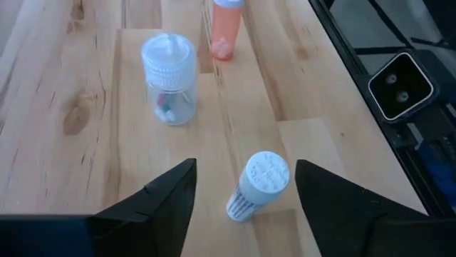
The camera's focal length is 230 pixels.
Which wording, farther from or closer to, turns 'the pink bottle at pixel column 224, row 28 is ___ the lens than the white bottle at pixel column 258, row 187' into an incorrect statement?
Closer to.
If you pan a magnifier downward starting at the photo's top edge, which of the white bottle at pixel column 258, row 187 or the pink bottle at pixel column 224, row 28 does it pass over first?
The pink bottle.
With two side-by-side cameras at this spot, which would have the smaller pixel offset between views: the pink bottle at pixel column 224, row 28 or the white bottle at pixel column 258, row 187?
The pink bottle.
